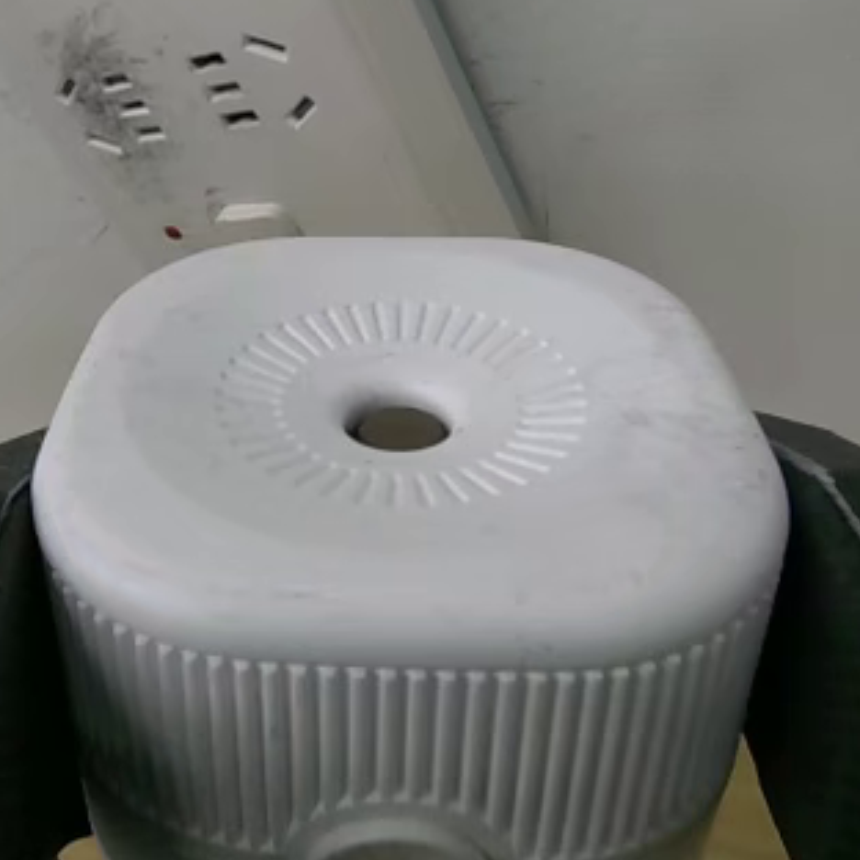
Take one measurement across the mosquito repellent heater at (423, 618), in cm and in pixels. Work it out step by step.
True size ≈ 4.6 cm
Opposite edges: (62, 618), (764, 618)
Size in pixels = 764 − 62 = 702 px
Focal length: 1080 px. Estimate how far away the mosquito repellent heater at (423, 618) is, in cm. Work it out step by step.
Depth = focal length × true size / size in pixels = 1080 × 4.6 / 702 = 7.1 cm
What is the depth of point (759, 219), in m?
0.190
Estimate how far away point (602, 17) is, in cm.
17.5
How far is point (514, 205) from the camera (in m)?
0.198
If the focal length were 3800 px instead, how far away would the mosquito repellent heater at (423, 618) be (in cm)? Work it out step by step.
Depth = focal length × true size / size in pixels = 3800 × 4.6 / 702 = 24.9 cm
